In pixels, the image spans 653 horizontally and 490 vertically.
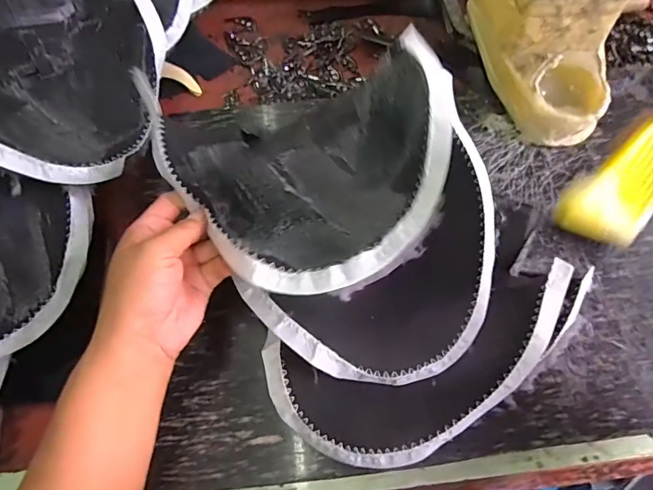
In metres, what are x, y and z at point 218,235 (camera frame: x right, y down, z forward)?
(-0.073, -0.007, 0.317)

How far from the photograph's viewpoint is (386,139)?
328 millimetres

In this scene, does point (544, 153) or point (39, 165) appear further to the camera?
point (544, 153)

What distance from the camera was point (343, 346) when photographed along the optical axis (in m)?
0.34

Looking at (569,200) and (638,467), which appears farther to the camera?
(638,467)

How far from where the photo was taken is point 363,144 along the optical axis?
33.4cm

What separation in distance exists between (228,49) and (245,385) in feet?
1.26

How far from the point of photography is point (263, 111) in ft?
1.61

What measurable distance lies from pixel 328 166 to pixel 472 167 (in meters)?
0.13

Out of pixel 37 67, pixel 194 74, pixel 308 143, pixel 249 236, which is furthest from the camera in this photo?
pixel 194 74

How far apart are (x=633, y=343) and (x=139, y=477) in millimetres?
394

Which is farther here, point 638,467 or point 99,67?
point 99,67

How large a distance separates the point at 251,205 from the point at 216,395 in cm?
16.7

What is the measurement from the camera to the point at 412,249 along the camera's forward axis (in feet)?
1.01

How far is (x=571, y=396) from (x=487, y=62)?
0.34 m

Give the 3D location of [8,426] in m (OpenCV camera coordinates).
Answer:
(-0.265, 0.151, 0.397)

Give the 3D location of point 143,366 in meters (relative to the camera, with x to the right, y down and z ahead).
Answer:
(-0.115, 0.077, 0.297)

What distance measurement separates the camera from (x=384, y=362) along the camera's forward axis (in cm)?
34.1

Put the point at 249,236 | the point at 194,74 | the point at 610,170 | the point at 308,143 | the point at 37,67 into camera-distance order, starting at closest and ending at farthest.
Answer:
the point at 610,170 → the point at 249,236 → the point at 308,143 → the point at 37,67 → the point at 194,74

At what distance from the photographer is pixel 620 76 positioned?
49.1 cm

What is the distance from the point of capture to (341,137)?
0.34 meters

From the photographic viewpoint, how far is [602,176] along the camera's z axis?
0.22m

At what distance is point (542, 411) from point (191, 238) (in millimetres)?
303
